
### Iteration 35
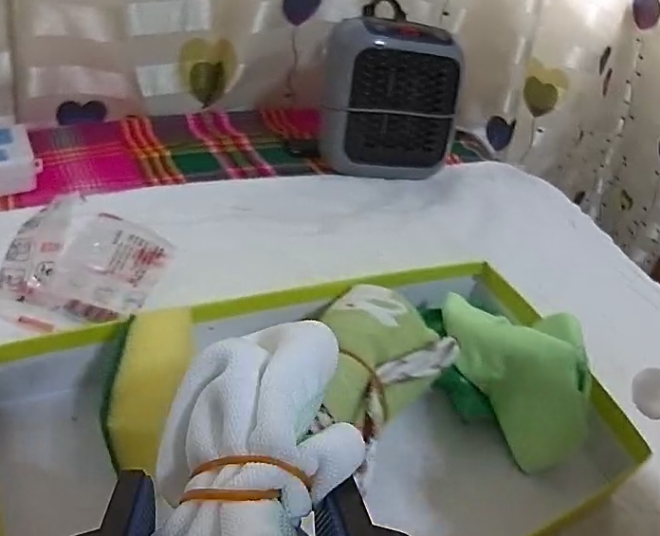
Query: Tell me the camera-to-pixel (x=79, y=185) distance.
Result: Around 0.404 m.

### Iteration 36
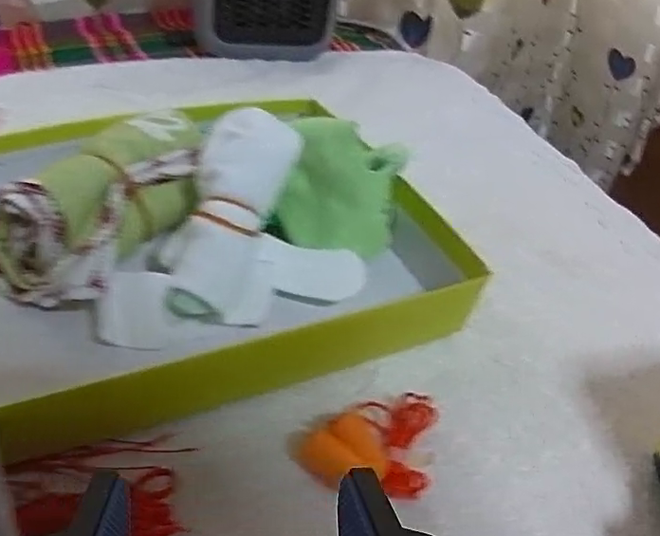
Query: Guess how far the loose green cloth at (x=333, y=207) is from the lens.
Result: Around 0.235 m.
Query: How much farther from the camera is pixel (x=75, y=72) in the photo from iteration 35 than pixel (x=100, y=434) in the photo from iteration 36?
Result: 0.278 m.
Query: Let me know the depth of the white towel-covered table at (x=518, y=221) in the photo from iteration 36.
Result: Around 0.337 m.
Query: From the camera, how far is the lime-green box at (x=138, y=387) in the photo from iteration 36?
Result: Around 0.158 m.
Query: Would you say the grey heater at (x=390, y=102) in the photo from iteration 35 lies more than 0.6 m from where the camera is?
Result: No.
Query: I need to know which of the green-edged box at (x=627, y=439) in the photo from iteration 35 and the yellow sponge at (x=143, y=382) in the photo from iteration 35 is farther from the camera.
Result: The green-edged box.
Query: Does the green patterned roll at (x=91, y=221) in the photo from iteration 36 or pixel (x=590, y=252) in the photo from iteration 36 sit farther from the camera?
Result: Pixel (x=590, y=252) in the photo from iteration 36.
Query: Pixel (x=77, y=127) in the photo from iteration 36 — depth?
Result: Around 0.250 m.
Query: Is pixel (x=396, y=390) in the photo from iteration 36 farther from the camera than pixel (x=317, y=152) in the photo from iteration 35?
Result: No.
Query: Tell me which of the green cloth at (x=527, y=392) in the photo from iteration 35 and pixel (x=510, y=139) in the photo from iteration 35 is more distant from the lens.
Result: Pixel (x=510, y=139) in the photo from iteration 35.
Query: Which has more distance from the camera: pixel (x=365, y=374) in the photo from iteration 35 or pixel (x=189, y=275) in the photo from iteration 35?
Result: Pixel (x=189, y=275) in the photo from iteration 35.
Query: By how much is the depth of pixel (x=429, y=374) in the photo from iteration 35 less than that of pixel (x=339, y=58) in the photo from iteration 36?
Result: 0.227 m.
